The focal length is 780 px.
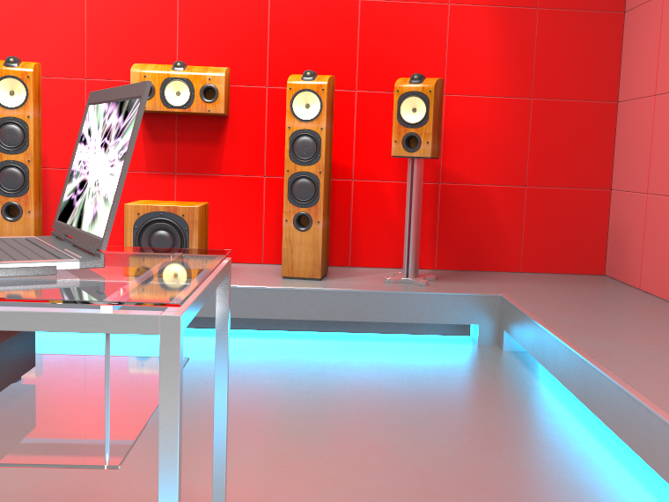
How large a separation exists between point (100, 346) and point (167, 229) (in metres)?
0.68

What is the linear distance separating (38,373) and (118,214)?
10.4ft

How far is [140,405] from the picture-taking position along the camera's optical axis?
1217mm

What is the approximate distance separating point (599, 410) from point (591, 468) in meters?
0.20

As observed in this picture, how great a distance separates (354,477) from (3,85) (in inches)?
108

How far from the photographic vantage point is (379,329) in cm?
394

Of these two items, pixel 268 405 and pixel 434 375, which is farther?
pixel 434 375

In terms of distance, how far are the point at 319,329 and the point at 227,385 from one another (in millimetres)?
2441

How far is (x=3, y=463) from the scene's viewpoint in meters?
0.98

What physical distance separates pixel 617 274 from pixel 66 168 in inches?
124

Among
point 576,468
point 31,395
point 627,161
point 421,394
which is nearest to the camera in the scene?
point 31,395

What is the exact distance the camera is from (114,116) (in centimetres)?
128

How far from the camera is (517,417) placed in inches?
106

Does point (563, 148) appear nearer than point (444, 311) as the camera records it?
No

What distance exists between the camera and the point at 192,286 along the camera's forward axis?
1.07 metres

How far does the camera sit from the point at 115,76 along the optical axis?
4350 millimetres

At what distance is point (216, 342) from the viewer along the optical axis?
4.89 ft

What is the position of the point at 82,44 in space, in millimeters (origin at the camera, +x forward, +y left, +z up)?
(4324, 1385, 1134)

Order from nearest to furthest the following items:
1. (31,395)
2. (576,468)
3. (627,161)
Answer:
1. (31,395)
2. (576,468)
3. (627,161)

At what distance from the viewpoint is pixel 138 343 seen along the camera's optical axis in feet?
11.8

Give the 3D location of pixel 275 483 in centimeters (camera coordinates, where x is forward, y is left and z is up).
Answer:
(210, 16, -62)

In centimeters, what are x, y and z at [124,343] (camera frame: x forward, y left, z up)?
(357, 95, -42)
